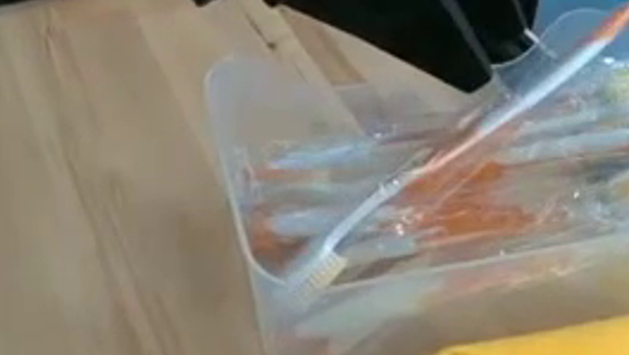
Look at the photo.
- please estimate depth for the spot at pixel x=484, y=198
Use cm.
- 31.8 centimeters
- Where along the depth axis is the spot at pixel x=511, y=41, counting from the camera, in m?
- 0.314 meters
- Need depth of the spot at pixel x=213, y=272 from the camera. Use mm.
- 356 millimeters
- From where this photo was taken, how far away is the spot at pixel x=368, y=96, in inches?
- 18.0 inches
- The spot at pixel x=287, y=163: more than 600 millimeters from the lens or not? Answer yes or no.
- no
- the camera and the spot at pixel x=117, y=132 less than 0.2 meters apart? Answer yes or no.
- no
